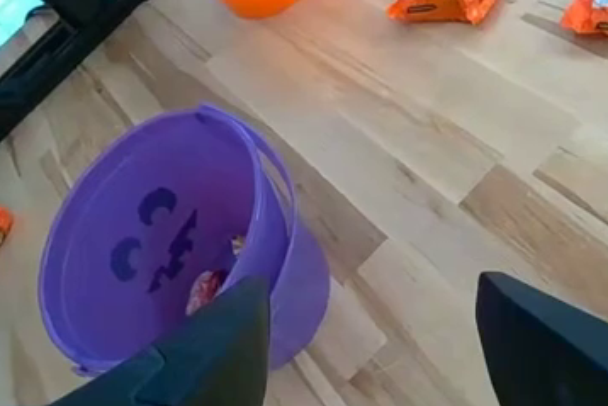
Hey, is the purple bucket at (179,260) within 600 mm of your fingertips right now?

yes

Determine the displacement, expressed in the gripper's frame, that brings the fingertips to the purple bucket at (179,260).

left: 120 mm, down: 119 mm and forward: 255 mm

